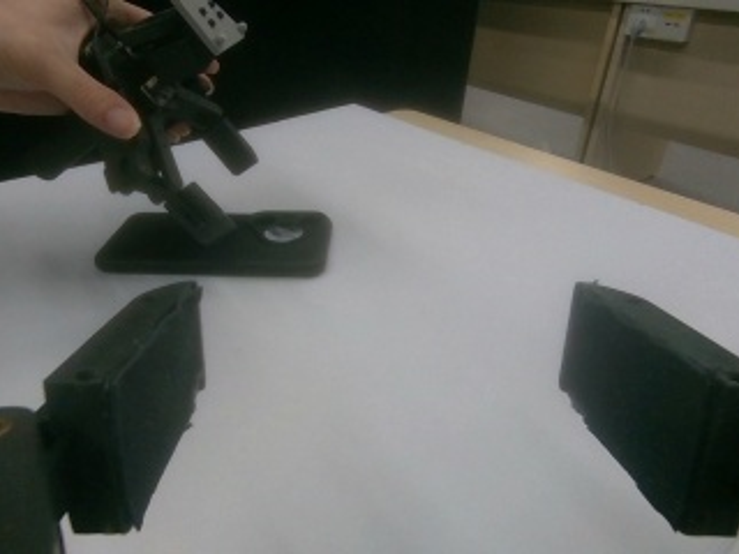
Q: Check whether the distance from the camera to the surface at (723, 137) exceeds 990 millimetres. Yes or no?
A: Yes.
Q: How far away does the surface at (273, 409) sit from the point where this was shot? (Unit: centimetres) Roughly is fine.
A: The surface at (273, 409) is at a depth of 24 centimetres.
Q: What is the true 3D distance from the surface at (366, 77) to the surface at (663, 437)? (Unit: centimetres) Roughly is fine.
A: A string stretched from the surface at (366, 77) to the surface at (663, 437) would measure 144 centimetres.
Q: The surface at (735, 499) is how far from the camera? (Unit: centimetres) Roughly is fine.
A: The distance between the lens and the surface at (735, 499) is 8 centimetres.
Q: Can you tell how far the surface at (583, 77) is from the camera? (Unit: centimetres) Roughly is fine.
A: Seen from the camera, the surface at (583, 77) lies at a depth of 168 centimetres.
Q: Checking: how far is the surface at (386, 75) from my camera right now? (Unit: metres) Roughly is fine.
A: The surface at (386, 75) appears at a camera distance of 1.44 metres.
